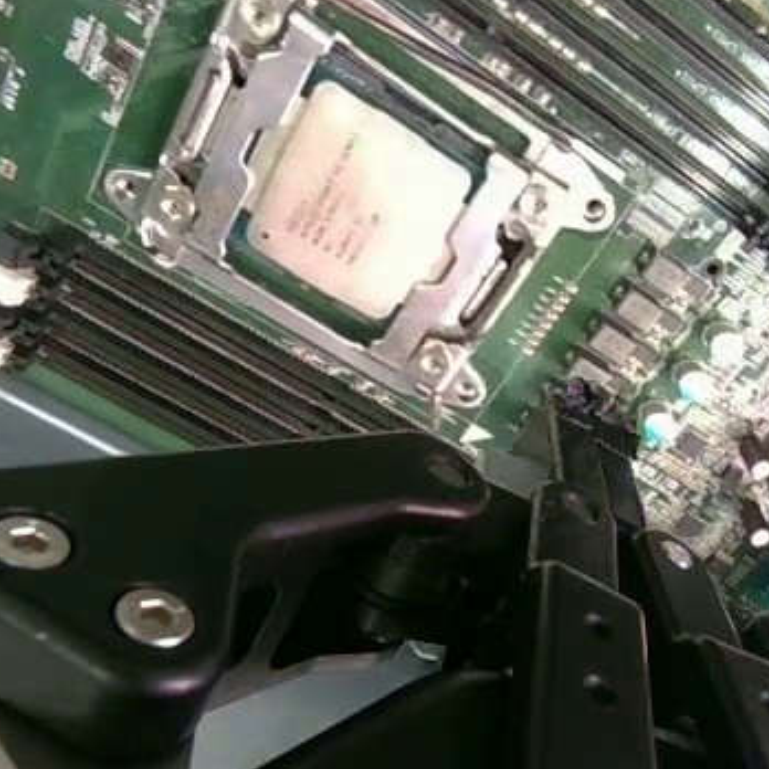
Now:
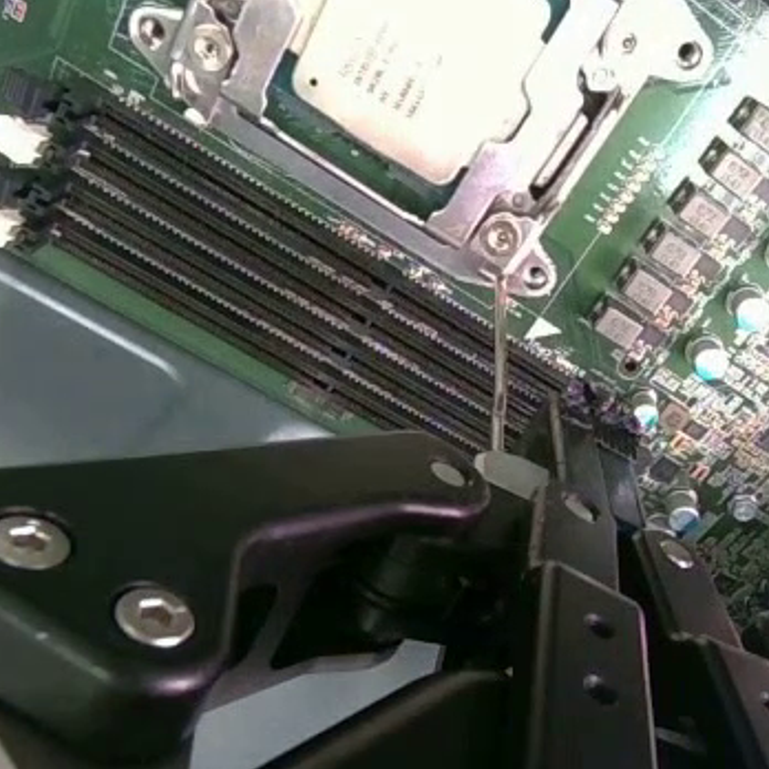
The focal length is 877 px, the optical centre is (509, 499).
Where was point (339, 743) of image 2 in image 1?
on the gripper
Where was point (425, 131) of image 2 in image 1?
[364, 275]
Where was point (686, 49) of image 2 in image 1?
[592, 205]
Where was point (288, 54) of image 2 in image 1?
[243, 212]
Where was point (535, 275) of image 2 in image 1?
[467, 389]
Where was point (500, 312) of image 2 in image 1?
[437, 420]
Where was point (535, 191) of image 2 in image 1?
[464, 321]
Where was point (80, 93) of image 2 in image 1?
[62, 245]
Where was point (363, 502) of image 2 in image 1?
on the gripper
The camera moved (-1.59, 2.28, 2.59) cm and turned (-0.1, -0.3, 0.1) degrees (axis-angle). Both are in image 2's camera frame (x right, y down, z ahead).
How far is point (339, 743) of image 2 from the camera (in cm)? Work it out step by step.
In image 1: it moves with the camera, so can't triangulate
Depth by eye ≈ 7.5 cm
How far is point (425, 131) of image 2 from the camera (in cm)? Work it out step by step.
In image 1: (364, 275)
Lens distortion: small
Without the rotation = (364, 275) rotated by (0.1, 0.3, -0.1) degrees = (368, 274)
Disparity in y = 274 - 131 = 143 px
Pixels from centre = 274 - 499 = -225 px
Depth = (focal length · move down - pixels from centre · move ahead) / disparity = (877 · 2.28 - (-225) · 2.59) / 143 = (1999.56 - (-582.75)) / 143 = 2582.31 / 143 = 18.1 cm
